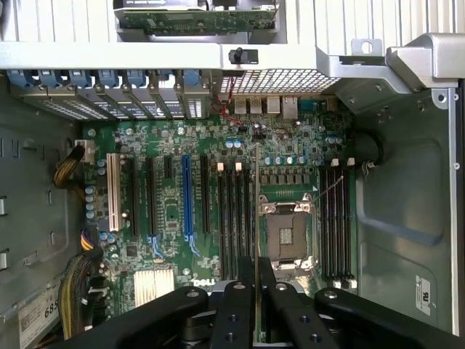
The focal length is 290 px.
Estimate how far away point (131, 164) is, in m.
0.319
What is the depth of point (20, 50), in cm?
17.3
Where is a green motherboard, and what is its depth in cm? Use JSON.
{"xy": [189, 172], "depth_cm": 32.8}
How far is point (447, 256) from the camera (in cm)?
21.4
